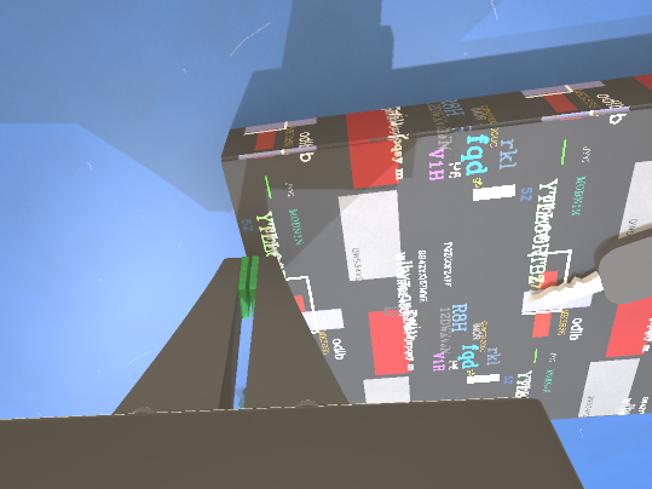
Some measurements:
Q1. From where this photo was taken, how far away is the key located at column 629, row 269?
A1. About 181mm

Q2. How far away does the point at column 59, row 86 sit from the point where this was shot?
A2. About 166mm

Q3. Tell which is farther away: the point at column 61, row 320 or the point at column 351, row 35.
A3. The point at column 61, row 320

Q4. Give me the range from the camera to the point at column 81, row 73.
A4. About 164mm

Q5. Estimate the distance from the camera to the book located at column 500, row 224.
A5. About 174mm

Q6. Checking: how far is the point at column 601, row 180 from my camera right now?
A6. About 165mm

